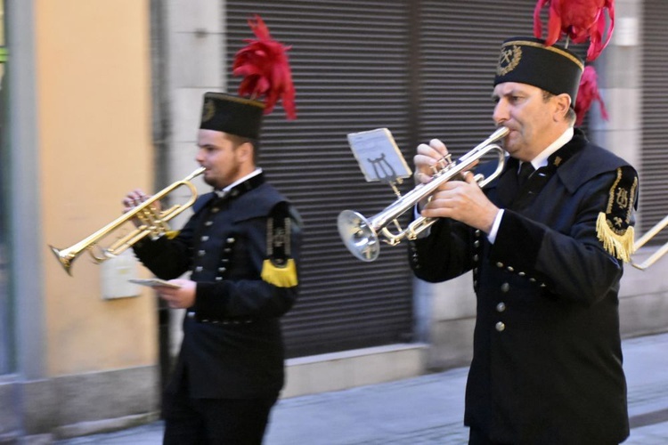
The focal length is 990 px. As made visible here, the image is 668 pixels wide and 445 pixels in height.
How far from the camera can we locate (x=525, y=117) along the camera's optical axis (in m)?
3.05

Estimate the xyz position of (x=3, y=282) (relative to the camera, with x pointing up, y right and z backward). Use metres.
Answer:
(-0.35, -1.93, -5.75)

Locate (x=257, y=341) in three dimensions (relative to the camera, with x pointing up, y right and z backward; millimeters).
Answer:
(-457, -293, -3791)

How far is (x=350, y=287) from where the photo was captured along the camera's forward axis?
23.9ft

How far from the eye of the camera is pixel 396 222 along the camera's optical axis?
124 inches

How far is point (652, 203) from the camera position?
9320 mm

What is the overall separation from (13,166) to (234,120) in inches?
85.8

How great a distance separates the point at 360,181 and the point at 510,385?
4.29m

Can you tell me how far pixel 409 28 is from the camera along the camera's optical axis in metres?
7.45

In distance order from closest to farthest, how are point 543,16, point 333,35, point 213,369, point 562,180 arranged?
point 562,180 < point 213,369 < point 333,35 < point 543,16

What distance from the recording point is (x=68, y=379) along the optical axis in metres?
5.79

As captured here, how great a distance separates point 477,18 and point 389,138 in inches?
203

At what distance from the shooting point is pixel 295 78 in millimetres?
6875

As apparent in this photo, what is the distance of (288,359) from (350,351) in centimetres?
57

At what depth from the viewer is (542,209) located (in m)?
3.02

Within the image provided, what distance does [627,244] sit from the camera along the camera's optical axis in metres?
2.94

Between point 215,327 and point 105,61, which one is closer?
point 215,327

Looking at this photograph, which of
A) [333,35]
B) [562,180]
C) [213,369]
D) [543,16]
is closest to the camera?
[562,180]

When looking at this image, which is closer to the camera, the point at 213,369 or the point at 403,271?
the point at 213,369

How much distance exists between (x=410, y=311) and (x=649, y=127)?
3.27 meters

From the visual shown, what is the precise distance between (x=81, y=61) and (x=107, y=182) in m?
0.72

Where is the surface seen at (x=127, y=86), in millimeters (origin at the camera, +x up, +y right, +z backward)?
(816, -1239, -5930)

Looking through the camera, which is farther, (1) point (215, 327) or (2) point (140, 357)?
(2) point (140, 357)
